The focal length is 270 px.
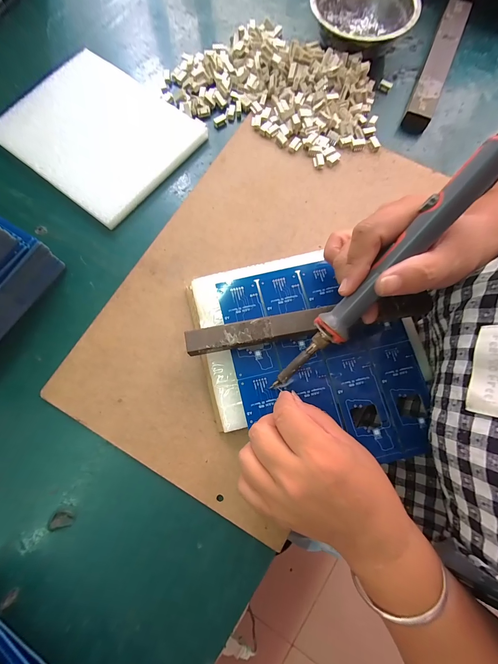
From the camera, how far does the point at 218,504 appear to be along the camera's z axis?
0.730 feet

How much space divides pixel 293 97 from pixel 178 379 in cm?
35.4

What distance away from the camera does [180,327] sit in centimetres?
27.3

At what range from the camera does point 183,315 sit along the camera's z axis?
27.9 centimetres

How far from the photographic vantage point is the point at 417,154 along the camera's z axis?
352 millimetres

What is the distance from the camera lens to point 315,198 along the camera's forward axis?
1.081ft

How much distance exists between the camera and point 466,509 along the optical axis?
0.164 m

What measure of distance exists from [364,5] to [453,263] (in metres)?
0.420

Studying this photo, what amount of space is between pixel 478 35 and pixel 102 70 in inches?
19.20

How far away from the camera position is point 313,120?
13.64 inches

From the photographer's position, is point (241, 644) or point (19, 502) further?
point (241, 644)

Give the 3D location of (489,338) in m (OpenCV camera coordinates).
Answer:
(0.153, 0.006, 0.174)

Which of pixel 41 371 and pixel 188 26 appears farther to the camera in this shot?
pixel 188 26

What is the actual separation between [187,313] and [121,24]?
0.424m

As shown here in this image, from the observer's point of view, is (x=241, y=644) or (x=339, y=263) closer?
(x=339, y=263)

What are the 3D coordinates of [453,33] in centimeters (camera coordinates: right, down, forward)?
(25.3, -36.3, 38.1)

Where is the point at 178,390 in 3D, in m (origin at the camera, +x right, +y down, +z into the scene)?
(-0.069, 0.060, 0.255)

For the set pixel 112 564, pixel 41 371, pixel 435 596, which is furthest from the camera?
pixel 41 371

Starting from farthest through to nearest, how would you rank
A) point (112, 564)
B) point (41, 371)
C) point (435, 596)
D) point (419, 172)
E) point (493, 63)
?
1. point (493, 63)
2. point (419, 172)
3. point (41, 371)
4. point (112, 564)
5. point (435, 596)

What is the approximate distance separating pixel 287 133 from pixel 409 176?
0.494 ft

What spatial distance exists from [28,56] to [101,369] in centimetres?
43.1

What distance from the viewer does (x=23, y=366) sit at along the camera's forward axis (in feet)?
0.857

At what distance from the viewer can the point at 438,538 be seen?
222mm
